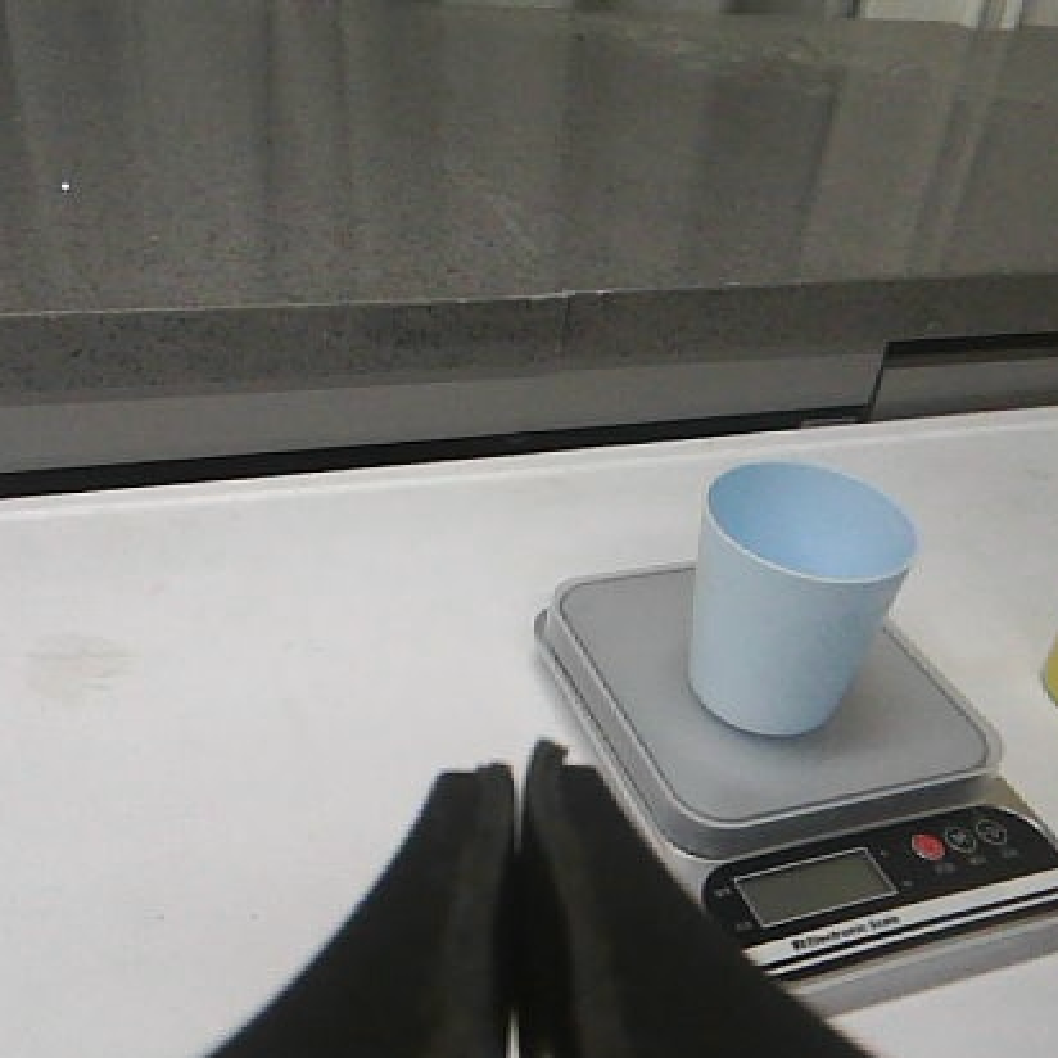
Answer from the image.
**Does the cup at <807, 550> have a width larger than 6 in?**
nope

